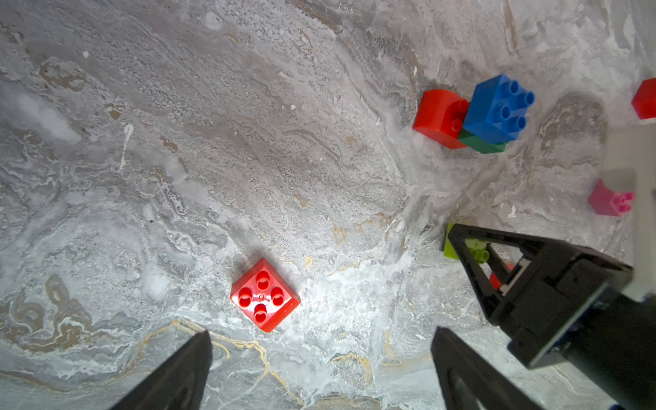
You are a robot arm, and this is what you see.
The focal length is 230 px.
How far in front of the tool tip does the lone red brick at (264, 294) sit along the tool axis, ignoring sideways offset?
2.3 in
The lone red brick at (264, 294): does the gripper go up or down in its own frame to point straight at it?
down
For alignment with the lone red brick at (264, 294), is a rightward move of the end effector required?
no
